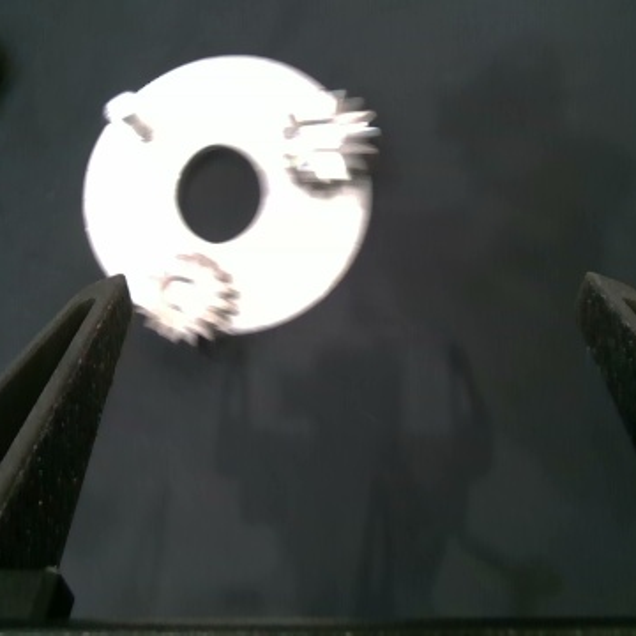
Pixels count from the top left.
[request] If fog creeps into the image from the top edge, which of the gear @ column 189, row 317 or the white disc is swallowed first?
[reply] the white disc
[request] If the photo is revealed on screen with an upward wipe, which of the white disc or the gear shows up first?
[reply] the gear
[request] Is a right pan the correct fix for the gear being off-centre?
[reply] no
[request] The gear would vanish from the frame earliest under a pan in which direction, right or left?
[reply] right
